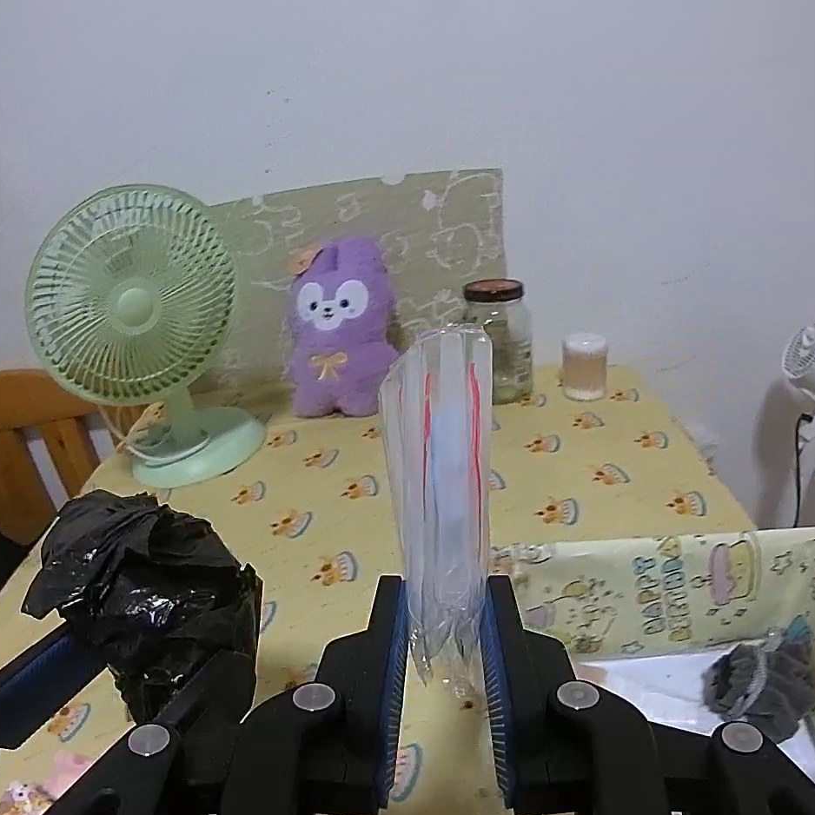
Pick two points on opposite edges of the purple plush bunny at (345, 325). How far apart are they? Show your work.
True size ≈ 11.9 cm
Endpoints: (291, 327), (388, 325)
Size in the image = √((388 - 291)² + (327 - 325)²) = 97 px
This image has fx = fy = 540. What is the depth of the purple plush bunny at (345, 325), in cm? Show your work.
Distance = focal length × true size / size in the image = 540 × 11.9 / 97 = 66.2 cm
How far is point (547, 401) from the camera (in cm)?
64.1
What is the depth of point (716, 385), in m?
0.76
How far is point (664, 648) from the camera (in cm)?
27.9
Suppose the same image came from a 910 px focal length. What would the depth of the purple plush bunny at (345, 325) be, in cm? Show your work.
Distance = focal length × true size / size in the image = 910 × 11.9 / 97 = 111.6 cm
